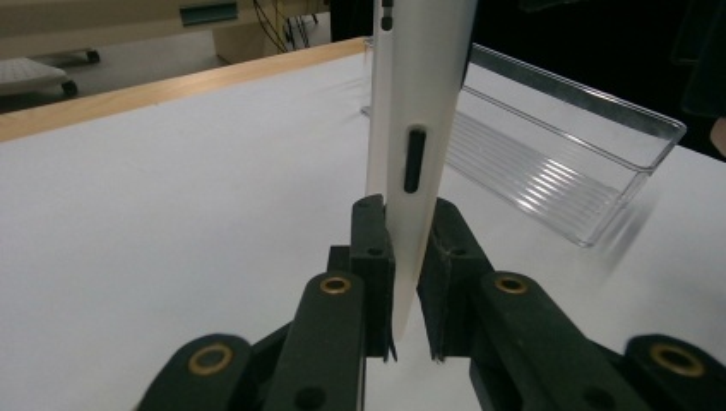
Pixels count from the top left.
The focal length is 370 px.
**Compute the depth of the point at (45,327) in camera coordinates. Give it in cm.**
It's roughly 19.1 cm from the lens.

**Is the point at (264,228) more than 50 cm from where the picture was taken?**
No.

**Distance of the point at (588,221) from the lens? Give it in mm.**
Maybe 291 mm.

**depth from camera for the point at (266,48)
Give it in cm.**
The point at (266,48) sits about 165.0 cm away.

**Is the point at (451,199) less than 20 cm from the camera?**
No.

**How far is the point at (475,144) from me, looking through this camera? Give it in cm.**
Maybe 36.5 cm.

